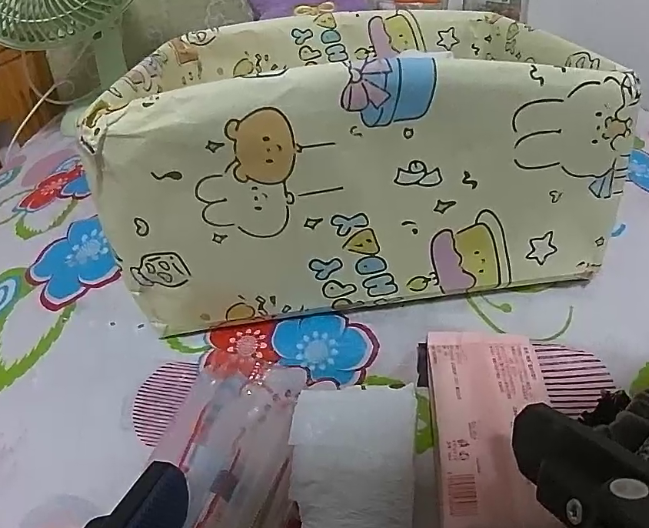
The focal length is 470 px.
**Tell me if point x=567, y=115 is nearer to the camera than 30 centimeters.**
Yes.

**how much farther is point x=554, y=1 compared to point x=421, y=69
Answer in a sentence.**
The front-to-back separation from point x=421, y=69 back to point x=554, y=1 is 43.5 centimeters.

**Depth estimate for point x=474, y=365, please. Answer in a sentence.**
Relative to the camera, point x=474, y=365 sits at a depth of 15.3 centimeters.

**Please compute the straight-line distance between point x=421, y=69 and point x=564, y=441. Answer in a sentence.**
From point x=421, y=69 to point x=564, y=441 it is 10.7 centimeters.

**Give the 3D distance separating point x=130, y=351 and point x=554, y=1. Answer in a sentence.**
Taking depth into account, point x=130, y=351 and point x=554, y=1 are 70.5 centimeters apart.

**What is the depth value of point x=564, y=441? Answer in a sentence.**
The distance from the camera to point x=564, y=441 is 8.2 centimeters.

